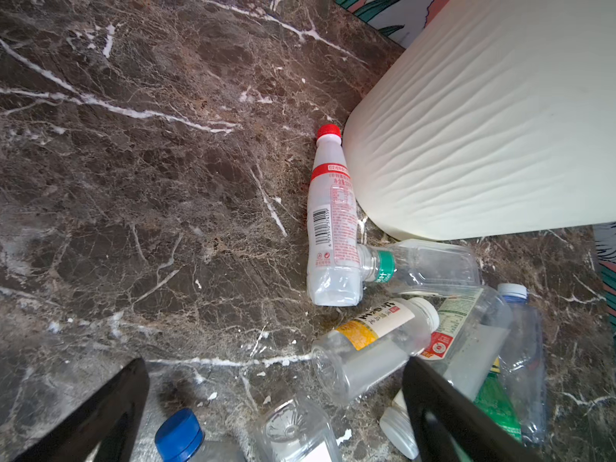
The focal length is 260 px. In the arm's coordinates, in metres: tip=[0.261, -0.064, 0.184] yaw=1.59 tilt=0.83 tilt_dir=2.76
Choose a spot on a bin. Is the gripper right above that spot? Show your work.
Bin: at (491, 120)
Spot straight below the gripper: (204, 329)
Error right in the image ~ 0.172 m
Error up in the image ~ 0.143 m
Image right, in the arm's axes = (cos(yaw), sin(yaw)) = (cos(1.59), sin(1.59)) = (-0.019, 1.000)
Image up, in the arm's axes = (-sin(yaw), cos(yaw)) = (-1.000, -0.019)
Move = error right * image right + error up * image up = 0.172 * (-0.019, 1.000) + 0.143 * (-1.000, -0.019) = (-0.146, 0.169) m
Target = tip + move = (0.261, -0.064) + (-0.146, 0.169) = (0.115, 0.105) m
Distance to move = sqrt((-0.146)**2 + 0.169**2) = 0.223 m
Lined up (within 0.02 m)? 0.223 >= 0.02, so no
